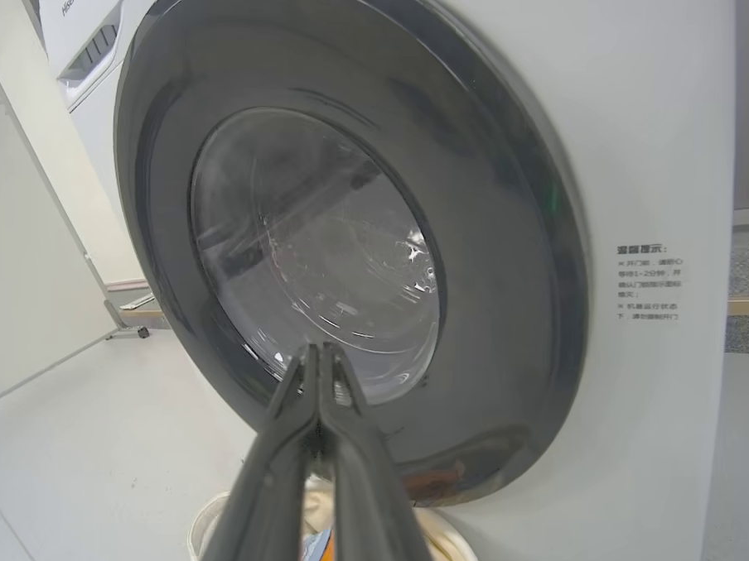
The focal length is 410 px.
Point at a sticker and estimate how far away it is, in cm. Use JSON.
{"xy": [652, 271], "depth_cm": 22.2}
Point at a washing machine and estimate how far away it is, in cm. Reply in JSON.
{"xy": [424, 175], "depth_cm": 24.6}
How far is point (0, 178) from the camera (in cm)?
190.1
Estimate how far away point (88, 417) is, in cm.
148.0
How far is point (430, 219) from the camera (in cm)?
26.2
